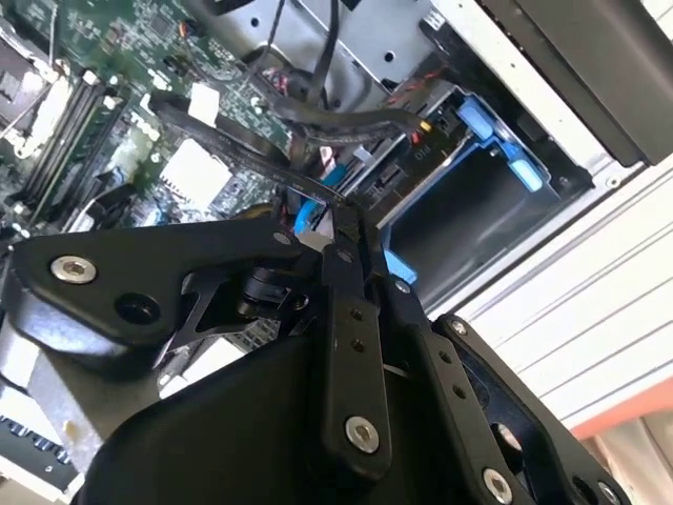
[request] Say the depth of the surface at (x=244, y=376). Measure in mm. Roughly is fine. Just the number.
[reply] 73
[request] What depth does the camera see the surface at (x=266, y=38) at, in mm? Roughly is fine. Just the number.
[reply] 302
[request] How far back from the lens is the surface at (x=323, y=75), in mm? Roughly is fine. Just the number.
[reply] 223
